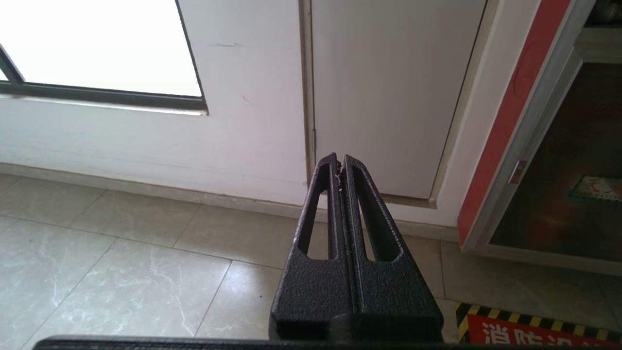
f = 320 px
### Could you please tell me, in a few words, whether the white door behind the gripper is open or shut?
It is shut.

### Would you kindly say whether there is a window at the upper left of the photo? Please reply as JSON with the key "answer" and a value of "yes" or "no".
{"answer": "yes"}

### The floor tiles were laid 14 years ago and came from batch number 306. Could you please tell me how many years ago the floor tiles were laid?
The floor tiles were laid 14 years ago.

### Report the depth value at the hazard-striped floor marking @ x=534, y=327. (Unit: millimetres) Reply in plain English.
The camera is 1137 millimetres from the hazard-striped floor marking @ x=534, y=327.

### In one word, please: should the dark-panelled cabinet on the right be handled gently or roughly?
Gently

